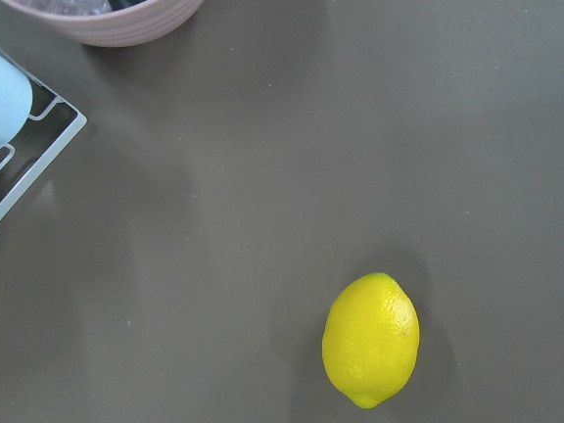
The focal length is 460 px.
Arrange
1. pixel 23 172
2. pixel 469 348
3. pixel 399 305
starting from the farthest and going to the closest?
pixel 23 172, pixel 469 348, pixel 399 305

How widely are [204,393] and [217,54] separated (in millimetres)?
286

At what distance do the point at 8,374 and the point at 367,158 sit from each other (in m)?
0.334

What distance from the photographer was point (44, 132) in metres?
0.390

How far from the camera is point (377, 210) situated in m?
0.379

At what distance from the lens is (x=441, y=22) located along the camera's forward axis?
0.413 m

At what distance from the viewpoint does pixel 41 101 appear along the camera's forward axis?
15.41 inches

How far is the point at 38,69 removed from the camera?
40.7cm

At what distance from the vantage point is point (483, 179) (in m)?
0.383

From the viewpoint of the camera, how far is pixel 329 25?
0.413 m

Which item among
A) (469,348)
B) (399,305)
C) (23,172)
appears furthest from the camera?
(23,172)

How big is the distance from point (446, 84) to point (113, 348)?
356 mm

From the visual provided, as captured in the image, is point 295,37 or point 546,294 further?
point 295,37

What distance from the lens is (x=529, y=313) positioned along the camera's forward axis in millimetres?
361

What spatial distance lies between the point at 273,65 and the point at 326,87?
5.2cm

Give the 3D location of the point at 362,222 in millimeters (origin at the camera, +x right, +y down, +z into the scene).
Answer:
(67, 9, 377)

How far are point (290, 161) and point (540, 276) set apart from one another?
225 millimetres

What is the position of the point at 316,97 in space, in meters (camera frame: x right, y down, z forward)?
(0.031, -0.100, 0.399)

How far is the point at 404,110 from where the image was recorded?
1.299 ft

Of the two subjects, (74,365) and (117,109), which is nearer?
(74,365)

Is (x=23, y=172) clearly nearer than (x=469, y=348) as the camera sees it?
No

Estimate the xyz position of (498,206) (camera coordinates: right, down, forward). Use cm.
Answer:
(18.2, -0.5, 37.8)

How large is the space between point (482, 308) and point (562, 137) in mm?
167
